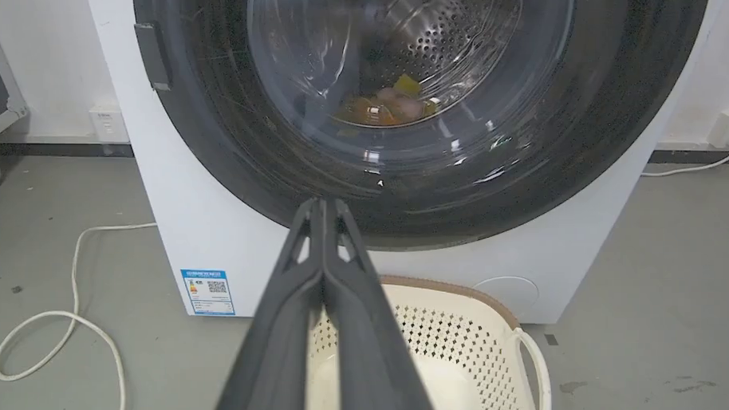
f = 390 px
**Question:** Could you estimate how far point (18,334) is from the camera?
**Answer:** 61.9 cm

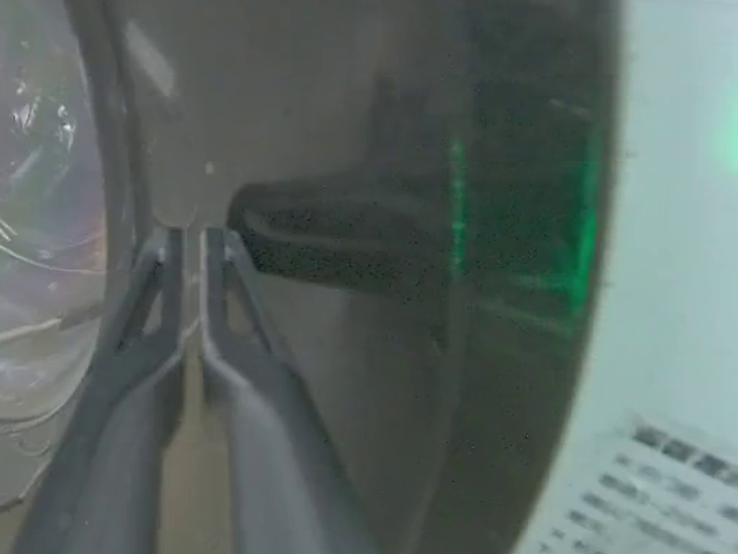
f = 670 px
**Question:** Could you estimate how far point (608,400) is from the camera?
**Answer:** 13.8 cm

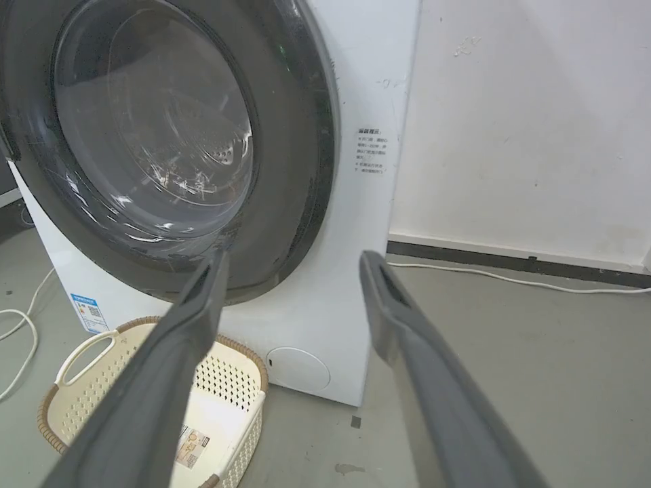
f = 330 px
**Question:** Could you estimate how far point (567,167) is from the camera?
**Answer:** 81.8 cm

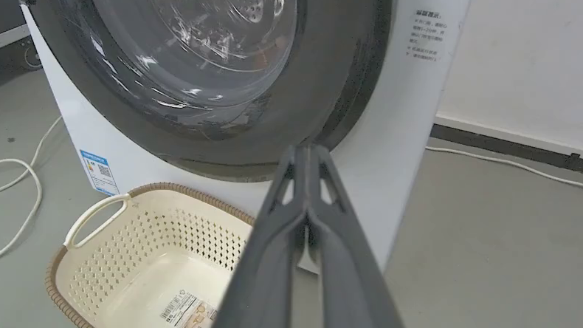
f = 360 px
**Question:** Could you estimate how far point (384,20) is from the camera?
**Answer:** 28.9 cm

